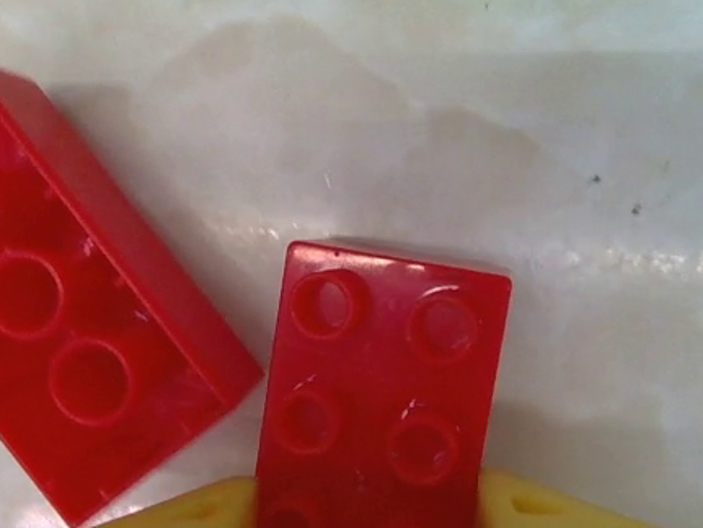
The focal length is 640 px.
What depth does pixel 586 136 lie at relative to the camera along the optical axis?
0.10 m

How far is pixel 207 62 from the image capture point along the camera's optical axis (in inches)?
4.30

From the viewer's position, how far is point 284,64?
10.8 cm

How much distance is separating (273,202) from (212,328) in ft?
0.08

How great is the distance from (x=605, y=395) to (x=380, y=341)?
4.4 cm

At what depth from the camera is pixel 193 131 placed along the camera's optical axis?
110 millimetres

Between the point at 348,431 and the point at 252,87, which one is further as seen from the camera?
the point at 252,87

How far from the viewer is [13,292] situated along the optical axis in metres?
0.09

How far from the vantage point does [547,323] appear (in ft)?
0.35

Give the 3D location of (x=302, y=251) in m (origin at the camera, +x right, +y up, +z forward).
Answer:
(-0.007, 0.002, 0.090)

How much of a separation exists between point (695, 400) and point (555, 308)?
0.03m

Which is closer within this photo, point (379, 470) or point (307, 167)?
point (379, 470)

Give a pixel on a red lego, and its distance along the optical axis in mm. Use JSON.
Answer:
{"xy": [380, 424], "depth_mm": 87}

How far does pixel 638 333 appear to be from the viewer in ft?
0.34

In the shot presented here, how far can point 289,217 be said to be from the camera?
0.11 meters

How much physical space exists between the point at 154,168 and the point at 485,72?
58 millimetres

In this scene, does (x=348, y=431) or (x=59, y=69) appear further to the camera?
(x=59, y=69)

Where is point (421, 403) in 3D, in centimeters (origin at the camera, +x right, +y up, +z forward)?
(0.9, -1.9, 8.7)
